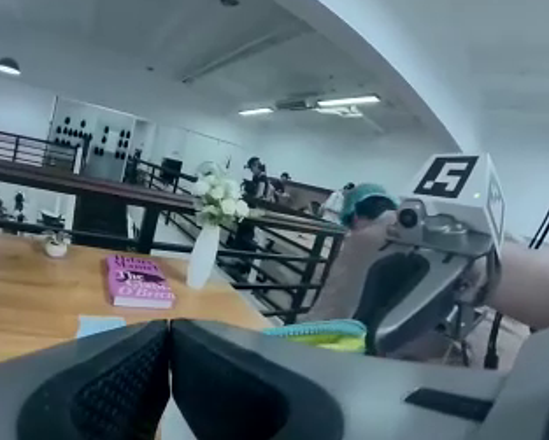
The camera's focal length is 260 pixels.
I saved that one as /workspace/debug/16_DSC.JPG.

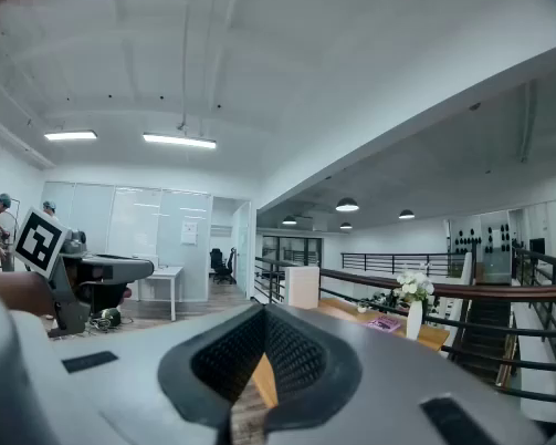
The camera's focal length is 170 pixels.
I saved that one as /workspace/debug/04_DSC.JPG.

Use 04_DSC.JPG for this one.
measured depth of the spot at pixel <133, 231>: 2.7 metres
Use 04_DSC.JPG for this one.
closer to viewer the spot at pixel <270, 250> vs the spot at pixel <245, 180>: the spot at pixel <245, 180>
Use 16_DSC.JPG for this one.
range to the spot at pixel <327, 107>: 4.9 metres
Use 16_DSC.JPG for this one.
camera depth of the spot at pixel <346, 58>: 3.9 metres
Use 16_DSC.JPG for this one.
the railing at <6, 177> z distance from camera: 0.6 metres
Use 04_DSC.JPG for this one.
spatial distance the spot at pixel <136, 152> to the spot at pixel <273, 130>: 3.1 metres
